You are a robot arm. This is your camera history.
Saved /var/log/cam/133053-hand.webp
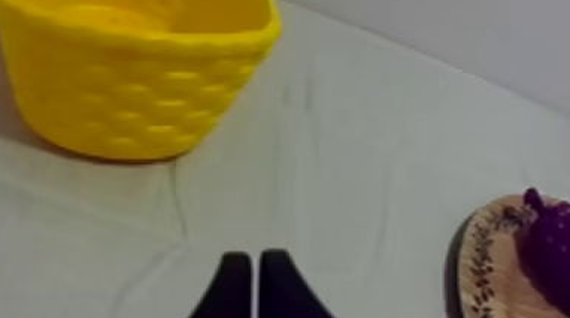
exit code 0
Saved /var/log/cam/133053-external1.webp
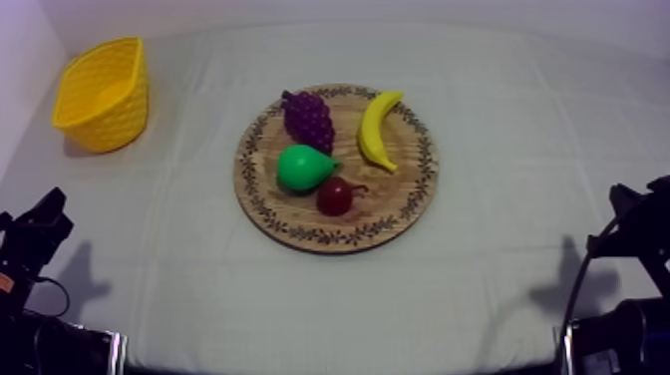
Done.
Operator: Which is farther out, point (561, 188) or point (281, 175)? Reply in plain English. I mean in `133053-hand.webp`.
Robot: Of point (561, 188) and point (281, 175), the one with the larger depth is point (561, 188).
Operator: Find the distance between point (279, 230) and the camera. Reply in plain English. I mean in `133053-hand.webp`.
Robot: From the lens, point (279, 230) is about 0.419 m away.
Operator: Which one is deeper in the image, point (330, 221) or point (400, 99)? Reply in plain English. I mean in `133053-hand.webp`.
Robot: Of point (400, 99) and point (330, 221), the one with the larger depth is point (400, 99).
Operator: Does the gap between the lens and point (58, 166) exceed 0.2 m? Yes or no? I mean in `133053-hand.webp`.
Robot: Yes.
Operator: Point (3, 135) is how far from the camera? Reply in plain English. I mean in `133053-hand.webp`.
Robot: The range from the camera to point (3, 135) is 0.398 m.
